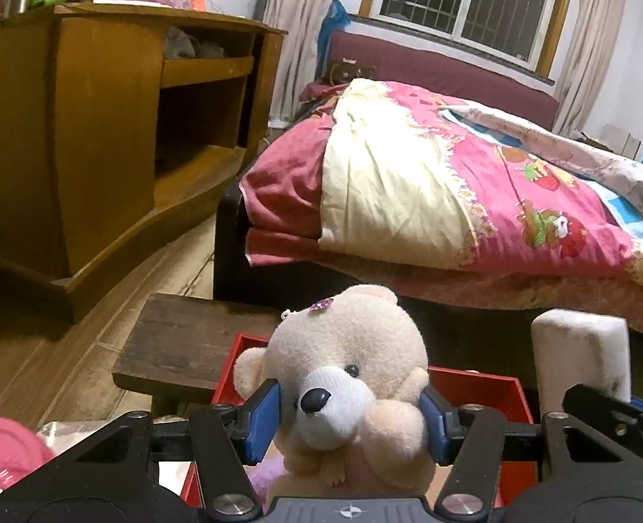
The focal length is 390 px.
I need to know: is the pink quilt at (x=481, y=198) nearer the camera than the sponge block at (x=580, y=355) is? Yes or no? No
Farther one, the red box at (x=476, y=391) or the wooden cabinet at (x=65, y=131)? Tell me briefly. My answer is the wooden cabinet.
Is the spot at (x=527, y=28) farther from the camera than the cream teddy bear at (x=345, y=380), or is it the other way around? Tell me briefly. The spot at (x=527, y=28), I'd say.
